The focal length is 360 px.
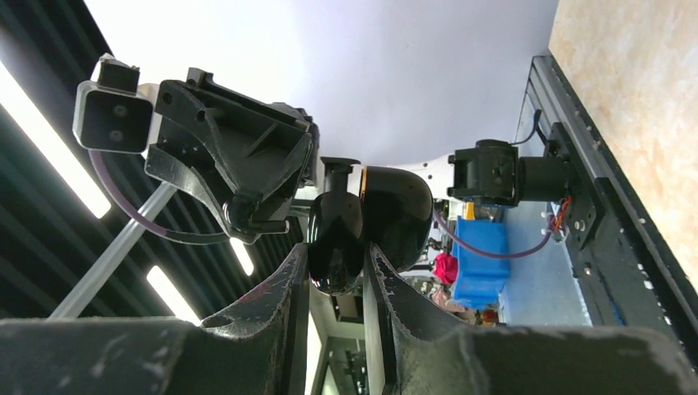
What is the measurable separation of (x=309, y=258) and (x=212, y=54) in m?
0.79

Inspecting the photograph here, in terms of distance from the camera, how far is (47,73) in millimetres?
1795

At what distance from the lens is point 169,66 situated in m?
0.82

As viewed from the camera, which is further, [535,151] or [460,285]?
[460,285]

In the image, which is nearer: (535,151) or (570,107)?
(570,107)

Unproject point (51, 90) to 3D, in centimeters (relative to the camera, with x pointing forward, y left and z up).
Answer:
(181.4, 153.6, 56.2)

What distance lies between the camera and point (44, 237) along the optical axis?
177.0 cm

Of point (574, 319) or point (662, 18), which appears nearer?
point (662, 18)

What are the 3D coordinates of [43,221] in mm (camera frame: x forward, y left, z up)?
(1762, 1534, -109)

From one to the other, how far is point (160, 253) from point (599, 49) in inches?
112.06

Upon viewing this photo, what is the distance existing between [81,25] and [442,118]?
7.242 ft

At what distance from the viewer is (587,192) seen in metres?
0.41

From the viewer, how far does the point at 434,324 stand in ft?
0.23

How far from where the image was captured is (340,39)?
0.71m

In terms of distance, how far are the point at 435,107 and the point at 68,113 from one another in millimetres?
2059

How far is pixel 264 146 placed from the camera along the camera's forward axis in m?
0.21

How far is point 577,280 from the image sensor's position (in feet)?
1.46

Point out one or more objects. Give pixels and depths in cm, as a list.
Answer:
- open charging case (395,216): 13.7 cm
